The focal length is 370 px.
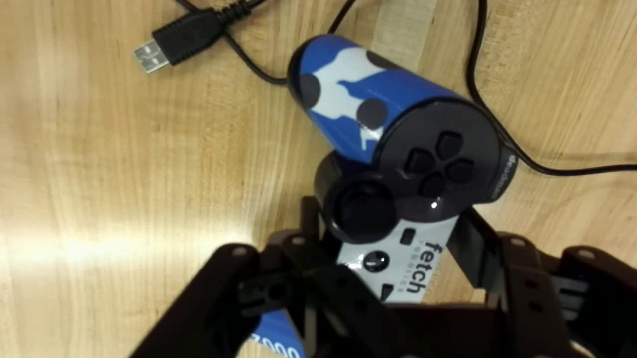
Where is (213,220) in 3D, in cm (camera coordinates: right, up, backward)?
(-6.3, -2.4, -21.8)

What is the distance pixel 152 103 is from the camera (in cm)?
19.0

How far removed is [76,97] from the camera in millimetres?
187

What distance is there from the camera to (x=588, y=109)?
0.202 m

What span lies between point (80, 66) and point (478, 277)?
20.5 centimetres

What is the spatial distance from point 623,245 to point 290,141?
0.230 metres

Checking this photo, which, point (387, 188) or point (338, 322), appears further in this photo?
point (387, 188)

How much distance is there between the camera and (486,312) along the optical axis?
3.66 inches

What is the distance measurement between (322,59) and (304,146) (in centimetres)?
6.7

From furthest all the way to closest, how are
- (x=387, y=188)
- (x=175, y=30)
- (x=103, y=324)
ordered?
(x=103, y=324) → (x=175, y=30) → (x=387, y=188)

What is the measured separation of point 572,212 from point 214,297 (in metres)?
0.230

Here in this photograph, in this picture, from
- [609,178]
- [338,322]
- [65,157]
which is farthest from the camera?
[609,178]

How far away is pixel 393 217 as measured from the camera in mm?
129

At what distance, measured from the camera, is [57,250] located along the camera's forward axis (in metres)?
0.220

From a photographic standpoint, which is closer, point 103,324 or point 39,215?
point 39,215

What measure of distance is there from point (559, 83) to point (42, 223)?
0.301 meters

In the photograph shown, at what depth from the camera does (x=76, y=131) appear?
0.635 feet

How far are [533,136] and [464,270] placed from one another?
0.351ft

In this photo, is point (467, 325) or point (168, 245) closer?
point (467, 325)

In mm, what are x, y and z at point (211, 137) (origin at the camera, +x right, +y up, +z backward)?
(-58, 22, -199)

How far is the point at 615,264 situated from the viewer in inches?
4.35

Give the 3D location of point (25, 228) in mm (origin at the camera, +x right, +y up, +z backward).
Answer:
(-172, -29, -214)

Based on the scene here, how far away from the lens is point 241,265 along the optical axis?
10.6cm
